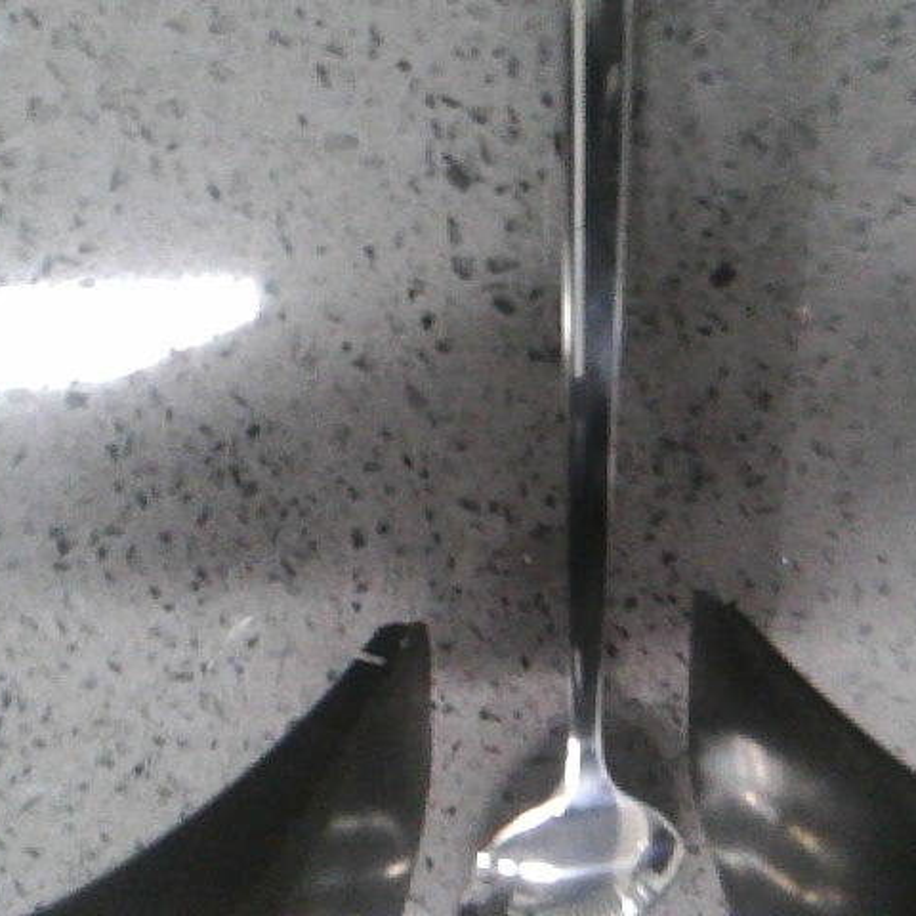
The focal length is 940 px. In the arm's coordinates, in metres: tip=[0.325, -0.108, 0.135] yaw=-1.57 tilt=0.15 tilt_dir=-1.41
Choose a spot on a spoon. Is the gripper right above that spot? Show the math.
Spoon: pixel (586, 853)
Spot straight below the gripper: (547, 603)
Gap right in the image ≈ 0.004 m
Gap up in the image ≈ -0.040 m
Image right, in the arm's axes = (cos(yaw), sin(yaw)) = (cos(-1.57), sin(-1.57)) = (0.001, -1.000)
Image up, in the arm's axes = (-sin(yaw), cos(yaw)) = (1.000, 0.001)
Move = gap right × image right + gap up × image up = 0.004 × (0.001, -1.000) + (-0.040) × (1.000, 0.001) = (-0.040, -0.004) m
Goal = tip + move = (0.325, -0.108) + (-0.040, -0.004) = (0.285, -0.112) m
Distance to move = √((-0.040)² + (-0.004)²) = 0.040 m
Lined up (within 0.02 m)? 0.040 ≥ 0.02, so no
